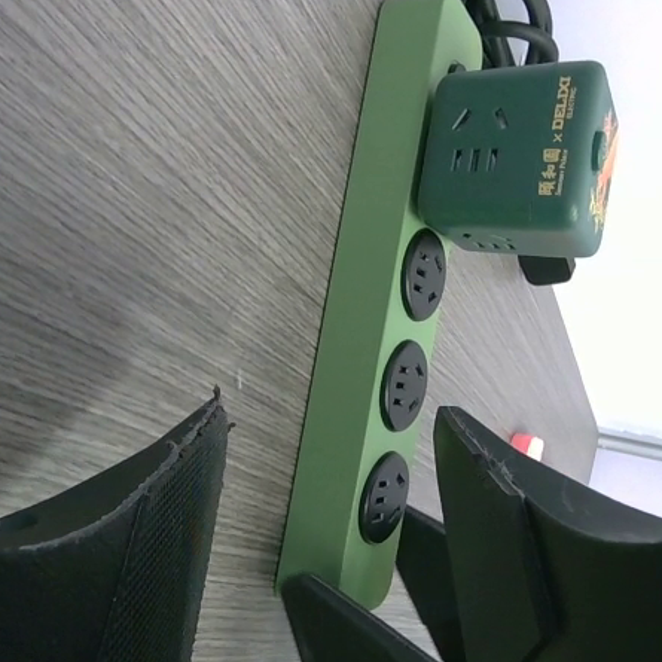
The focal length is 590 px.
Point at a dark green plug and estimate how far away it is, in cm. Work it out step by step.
Position in the image: (522, 139)
Edges: (425, 146), (614, 163)
Span in pixels = sqrt((614 - 425)**2 + (163 - 146)**2) = 190 px
Actual span ~ 6.7 cm
Distance from the camera = focal length * actual span / span in pixels = 590 * 6.7 / 190 = 20.8 cm
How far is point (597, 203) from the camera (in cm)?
20.2
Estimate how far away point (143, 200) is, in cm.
15.3
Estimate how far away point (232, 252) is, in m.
0.184
